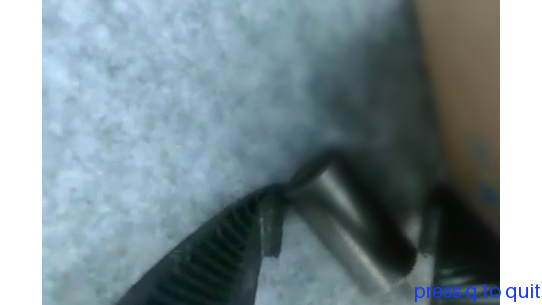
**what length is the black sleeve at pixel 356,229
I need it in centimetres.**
Around 3.4 centimeters

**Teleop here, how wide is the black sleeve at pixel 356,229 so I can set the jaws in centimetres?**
Around 1.6 centimeters

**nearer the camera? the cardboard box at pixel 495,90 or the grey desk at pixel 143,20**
The cardboard box

